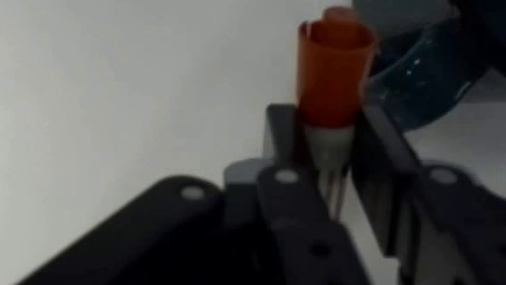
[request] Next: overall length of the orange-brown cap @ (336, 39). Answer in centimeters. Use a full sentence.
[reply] Taking its longest dimension, the orange-brown cap @ (336, 39) measures about 3.0 centimeters.
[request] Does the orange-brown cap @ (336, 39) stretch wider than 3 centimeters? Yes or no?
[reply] No
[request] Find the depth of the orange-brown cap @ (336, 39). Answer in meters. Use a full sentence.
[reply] The range from the camera to the orange-brown cap @ (336, 39) is 0.162 meters.
